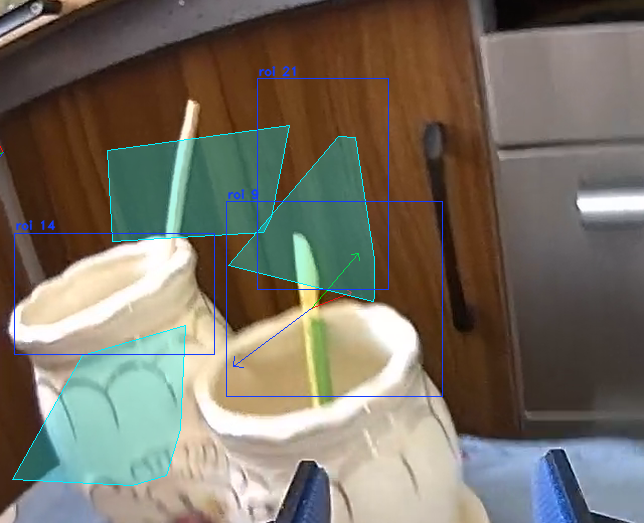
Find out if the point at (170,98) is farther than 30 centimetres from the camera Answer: Yes.
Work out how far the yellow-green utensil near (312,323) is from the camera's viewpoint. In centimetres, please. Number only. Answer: 23.6
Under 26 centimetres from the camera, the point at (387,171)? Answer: No.
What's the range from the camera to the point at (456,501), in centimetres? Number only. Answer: 21.1
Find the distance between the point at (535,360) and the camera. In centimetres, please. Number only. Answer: 43.6
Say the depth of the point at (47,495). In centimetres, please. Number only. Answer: 34.9
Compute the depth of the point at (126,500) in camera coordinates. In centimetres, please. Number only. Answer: 22.0
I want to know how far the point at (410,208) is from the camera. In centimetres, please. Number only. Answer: 42.8
